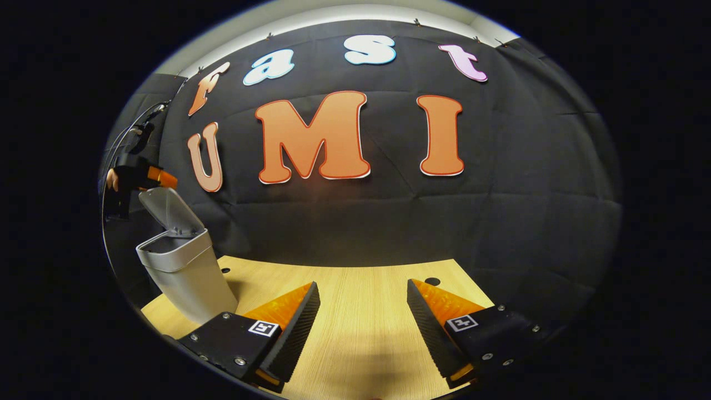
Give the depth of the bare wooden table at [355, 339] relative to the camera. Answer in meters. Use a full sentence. The z-distance from the camera to the bare wooden table at [355, 339] is 0.297m.
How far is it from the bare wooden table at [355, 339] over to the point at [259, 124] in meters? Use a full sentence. From the bare wooden table at [355, 339] to the point at [259, 124] it is 0.752m.
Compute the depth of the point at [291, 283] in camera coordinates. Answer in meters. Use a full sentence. The point at [291, 283] lies at roughly 0.523m from the camera.
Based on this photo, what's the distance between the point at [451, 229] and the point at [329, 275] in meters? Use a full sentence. The Euclidean distance from the point at [451, 229] to the point at [329, 275] measures 0.465m.
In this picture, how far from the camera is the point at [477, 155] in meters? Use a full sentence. The point at [477, 155] sits 0.467m from the camera.
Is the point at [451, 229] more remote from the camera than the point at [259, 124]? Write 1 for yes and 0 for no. 1
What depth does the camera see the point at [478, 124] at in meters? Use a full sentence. The point at [478, 124] sits 0.435m from the camera.
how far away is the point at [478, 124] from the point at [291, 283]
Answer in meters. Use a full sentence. The distance separating the point at [291, 283] and the point at [478, 124] is roughly 0.882m.
